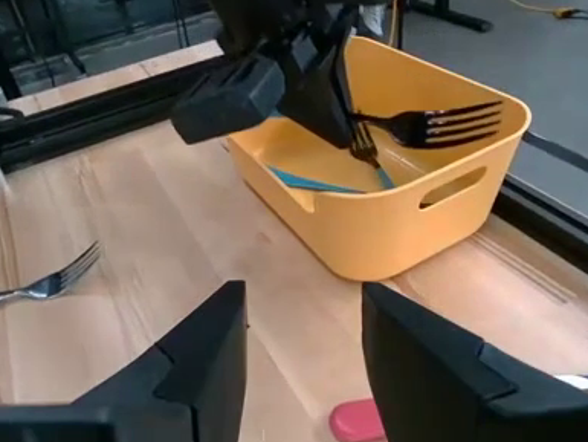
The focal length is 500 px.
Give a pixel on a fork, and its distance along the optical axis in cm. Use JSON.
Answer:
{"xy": [437, 126], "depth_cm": 34.7}

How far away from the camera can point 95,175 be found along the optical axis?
1.432 feet

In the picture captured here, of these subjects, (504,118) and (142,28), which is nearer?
(504,118)

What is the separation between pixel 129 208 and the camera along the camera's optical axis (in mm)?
392

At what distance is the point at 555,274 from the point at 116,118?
1.340ft

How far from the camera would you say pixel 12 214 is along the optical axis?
39.9 centimetres

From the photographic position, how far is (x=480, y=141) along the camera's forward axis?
1.083 ft

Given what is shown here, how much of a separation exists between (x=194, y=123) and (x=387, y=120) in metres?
0.19

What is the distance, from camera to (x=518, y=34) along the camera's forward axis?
2836 mm

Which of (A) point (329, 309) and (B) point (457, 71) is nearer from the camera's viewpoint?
(A) point (329, 309)

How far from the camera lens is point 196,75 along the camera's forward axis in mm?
552

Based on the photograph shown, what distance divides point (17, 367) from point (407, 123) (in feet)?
0.98

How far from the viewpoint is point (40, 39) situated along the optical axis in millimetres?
3087

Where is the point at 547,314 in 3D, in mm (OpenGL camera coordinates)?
(138, -51, -280)

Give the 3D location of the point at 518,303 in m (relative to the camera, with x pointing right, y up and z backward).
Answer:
(0.126, -0.046, -0.287)

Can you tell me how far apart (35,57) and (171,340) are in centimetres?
361.2

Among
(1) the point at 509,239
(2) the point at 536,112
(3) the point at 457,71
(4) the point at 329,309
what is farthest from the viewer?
(3) the point at 457,71

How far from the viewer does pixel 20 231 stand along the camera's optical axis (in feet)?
1.25
